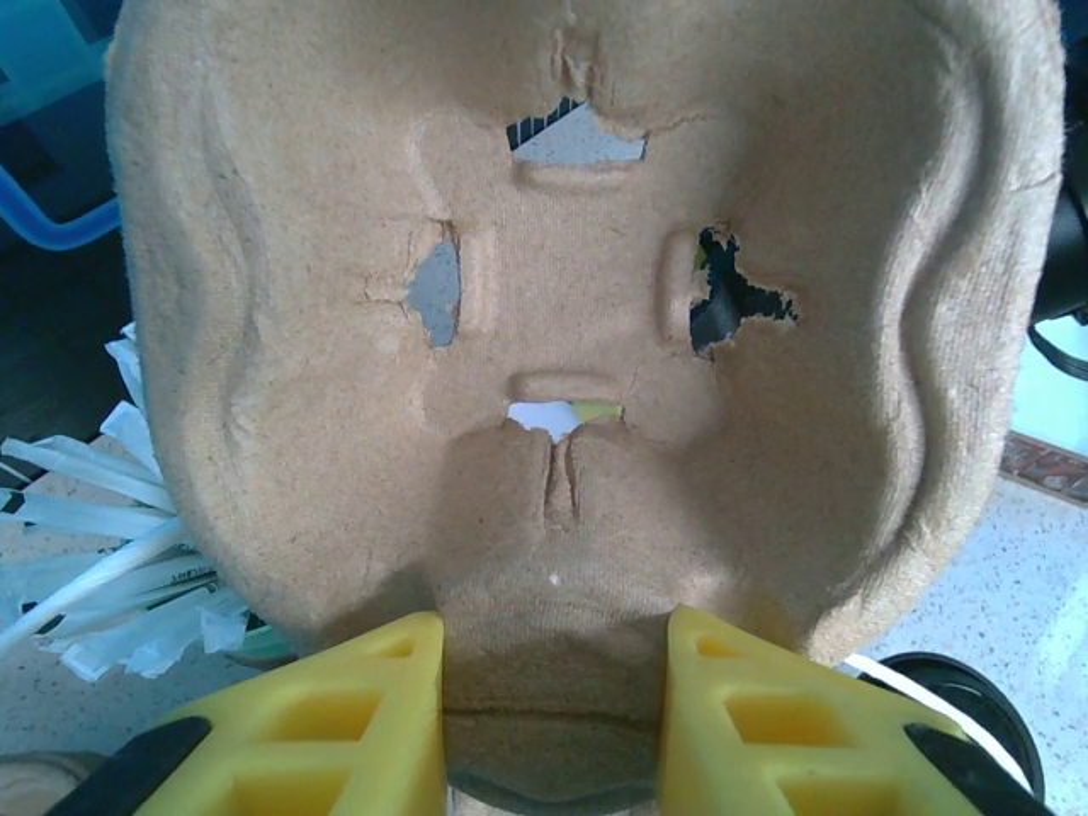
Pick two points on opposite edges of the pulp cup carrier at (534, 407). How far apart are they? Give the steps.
Actual span ~ 10.3 cm
Opposite edges: (150, 407), (1008, 407)
Apparent span = 1008 - 150 = 858 px
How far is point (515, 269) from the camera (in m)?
0.116
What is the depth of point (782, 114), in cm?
8.9
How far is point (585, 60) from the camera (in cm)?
8.7
